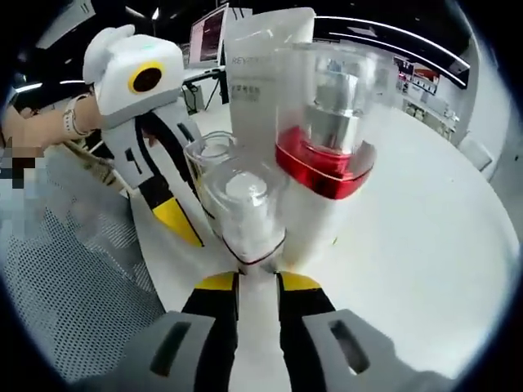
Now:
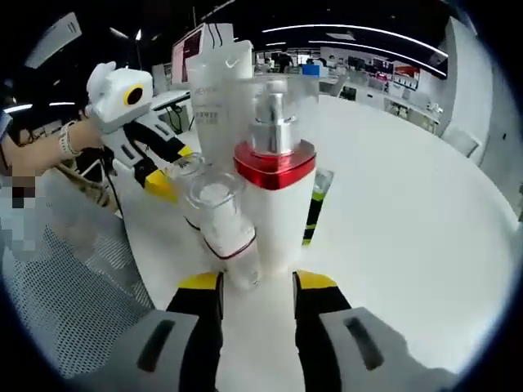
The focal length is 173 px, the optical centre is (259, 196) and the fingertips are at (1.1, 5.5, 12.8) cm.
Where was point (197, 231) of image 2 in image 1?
[212, 220]
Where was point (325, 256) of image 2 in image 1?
[342, 262]
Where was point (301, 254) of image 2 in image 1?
[322, 258]
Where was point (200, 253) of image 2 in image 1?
[215, 247]
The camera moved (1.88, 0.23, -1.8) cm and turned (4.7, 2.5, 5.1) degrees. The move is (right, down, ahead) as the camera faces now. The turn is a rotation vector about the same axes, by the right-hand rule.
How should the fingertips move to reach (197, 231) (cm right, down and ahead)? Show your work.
In image 1: (212, 220)
Lens distortion: small
Without the rotation = (212, 220) rotated by (-4.7, -2.5, -5.1) degrees = (206, 240)
Parallax in x = 206 − 197 = 9 px, too small to triangulate
Depth by eye ≈ 20.5 cm
Right of the camera ≈ -7.9 cm
Down from the camera ≈ 4.4 cm
Offset = (right, down, depth) − fingertips = (-7.9, 4.4, 20.5) − (1.1, 5.5, 12.8) = (-9.0, -1.1, 7.7) cm
Between the fingers? no
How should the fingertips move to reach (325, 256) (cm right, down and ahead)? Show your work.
In image 1: (342, 262)
Lens distortion: too large to triangulate
Depth by eye ≈ 16.8 cm
Right of the camera ≈ 7.1 cm
Down from the camera ≈ 6.4 cm
Offset = (right, down, depth) − fingertips = (7.1, 6.4, 16.8) − (1.1, 5.5, 12.8) = (6.0, 0.9, 4.0) cm
Between the fingers? no
